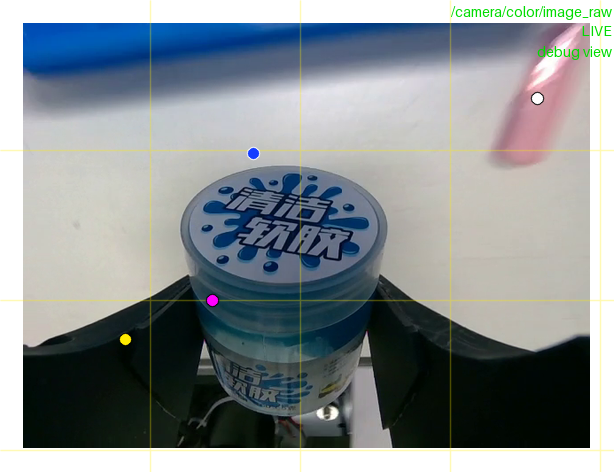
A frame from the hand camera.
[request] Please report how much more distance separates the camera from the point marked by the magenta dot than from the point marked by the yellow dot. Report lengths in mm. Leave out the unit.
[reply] 22
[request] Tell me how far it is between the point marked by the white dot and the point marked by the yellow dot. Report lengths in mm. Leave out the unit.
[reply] 278
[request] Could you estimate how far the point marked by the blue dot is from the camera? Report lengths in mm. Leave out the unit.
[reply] 253
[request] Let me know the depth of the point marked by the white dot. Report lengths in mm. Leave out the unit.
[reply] 232
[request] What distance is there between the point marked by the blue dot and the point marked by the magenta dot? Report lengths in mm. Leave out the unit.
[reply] 175
